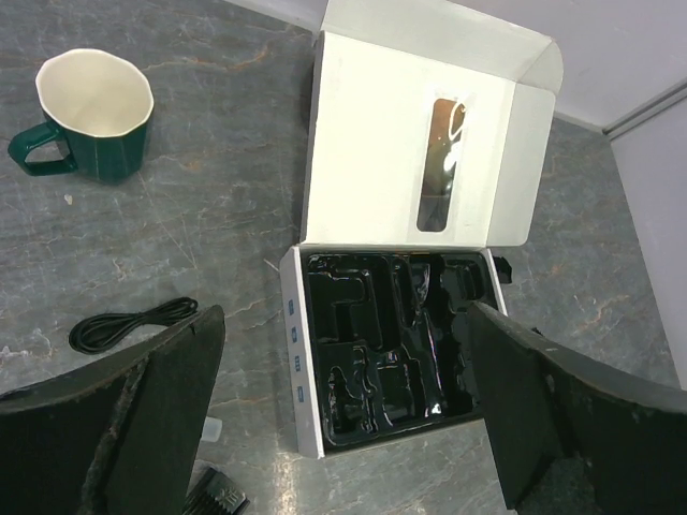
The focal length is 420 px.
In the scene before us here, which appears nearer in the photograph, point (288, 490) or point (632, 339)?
point (288, 490)

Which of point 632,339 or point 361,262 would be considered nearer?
point 361,262

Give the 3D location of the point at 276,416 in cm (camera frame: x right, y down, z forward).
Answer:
(-7.5, 16.2, 42.9)

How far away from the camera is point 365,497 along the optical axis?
0.44 meters

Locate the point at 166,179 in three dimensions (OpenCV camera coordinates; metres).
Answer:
(-0.200, -0.087, 0.458)

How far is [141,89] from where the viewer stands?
1.190 feet

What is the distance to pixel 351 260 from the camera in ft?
1.58

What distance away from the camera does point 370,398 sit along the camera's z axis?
0.42 m

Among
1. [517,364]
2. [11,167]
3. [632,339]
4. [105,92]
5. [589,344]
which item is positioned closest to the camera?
[517,364]

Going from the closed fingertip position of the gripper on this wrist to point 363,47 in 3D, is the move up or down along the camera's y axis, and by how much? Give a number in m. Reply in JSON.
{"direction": "up", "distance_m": 0.226}

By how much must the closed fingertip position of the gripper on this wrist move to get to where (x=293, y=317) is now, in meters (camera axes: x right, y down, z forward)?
(-0.055, 0.041, 0.281)

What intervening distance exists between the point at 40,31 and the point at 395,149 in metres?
0.40

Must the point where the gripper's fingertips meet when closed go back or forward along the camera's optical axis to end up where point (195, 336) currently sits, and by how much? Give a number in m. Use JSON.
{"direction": "back", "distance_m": 0.029}

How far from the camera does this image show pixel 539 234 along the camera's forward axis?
0.70 m

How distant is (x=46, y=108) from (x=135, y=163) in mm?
90

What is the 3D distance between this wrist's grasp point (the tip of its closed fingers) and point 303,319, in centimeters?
26.5

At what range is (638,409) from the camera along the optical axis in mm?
60

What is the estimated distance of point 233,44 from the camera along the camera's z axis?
55.3cm

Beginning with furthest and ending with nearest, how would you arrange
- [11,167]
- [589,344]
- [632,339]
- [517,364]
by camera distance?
[632,339]
[589,344]
[11,167]
[517,364]

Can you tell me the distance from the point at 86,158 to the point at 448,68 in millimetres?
373

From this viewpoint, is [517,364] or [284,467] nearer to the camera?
[517,364]

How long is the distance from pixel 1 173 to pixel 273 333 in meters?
0.30

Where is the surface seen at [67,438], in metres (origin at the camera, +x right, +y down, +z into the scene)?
(-0.045, 0.028, 0.066)

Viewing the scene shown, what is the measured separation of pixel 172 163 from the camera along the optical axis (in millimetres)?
466

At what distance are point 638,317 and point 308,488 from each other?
0.66m

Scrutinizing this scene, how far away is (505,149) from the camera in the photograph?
0.52 m

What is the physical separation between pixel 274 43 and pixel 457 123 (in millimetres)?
289
